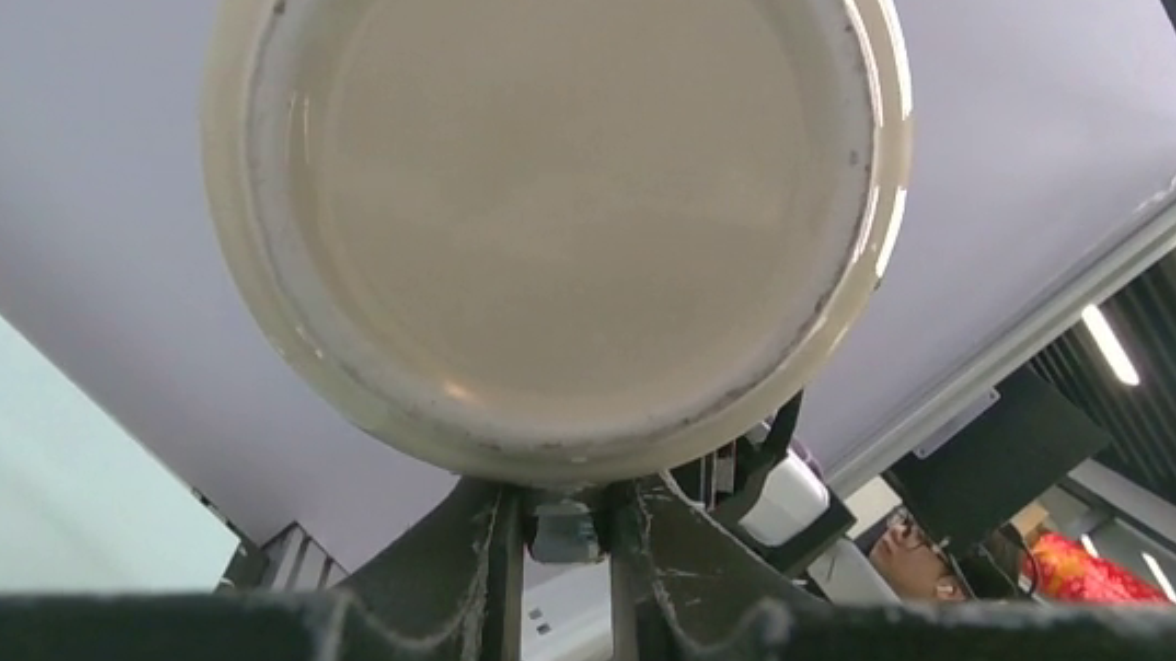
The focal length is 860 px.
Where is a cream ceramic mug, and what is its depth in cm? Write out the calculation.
Position in the image: (559, 101)
Edges: (204, 145), (909, 145)
Size in pixels = 909 - 204 = 705 px
Actual size ≈ 8.4 cm
Depth = focal length × actual size / size in pixels = 860 × 8.4 / 705 = 10.2 cm
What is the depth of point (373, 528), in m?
0.805
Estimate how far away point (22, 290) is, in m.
0.693
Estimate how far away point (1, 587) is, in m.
0.472
